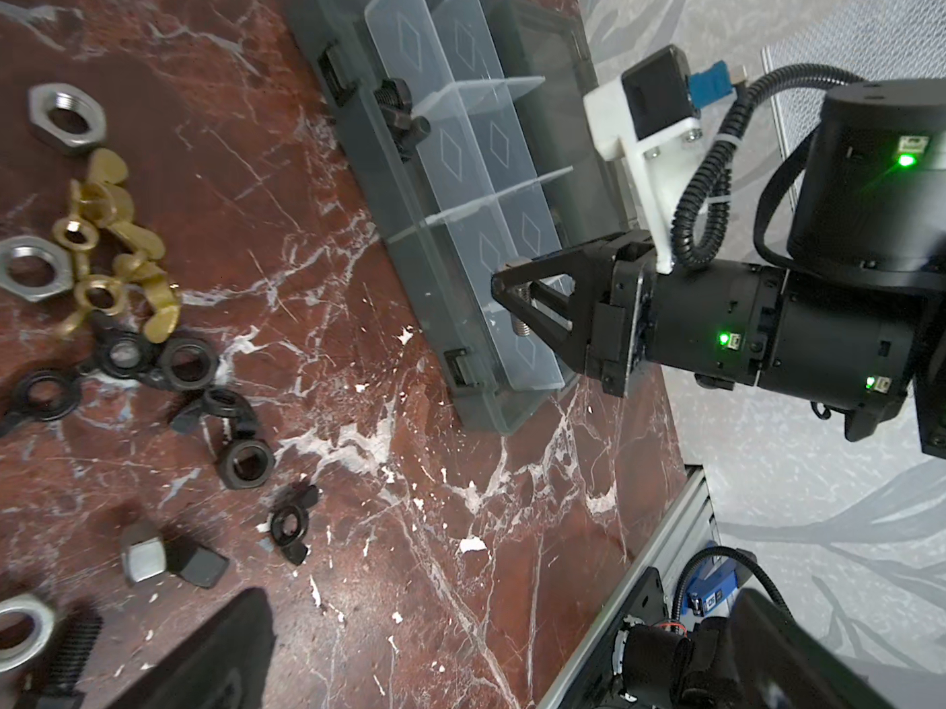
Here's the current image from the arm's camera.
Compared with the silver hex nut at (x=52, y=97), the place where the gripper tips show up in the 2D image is lower.
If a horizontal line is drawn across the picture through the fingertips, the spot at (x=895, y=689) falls below it.
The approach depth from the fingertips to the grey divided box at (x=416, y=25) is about 29.1 cm.
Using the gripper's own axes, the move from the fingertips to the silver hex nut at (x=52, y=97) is 19.0 cm left, 9.4 cm up and 16.0 cm forward.
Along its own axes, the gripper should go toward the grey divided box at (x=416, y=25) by 5.3 cm left and 13.6 cm up.
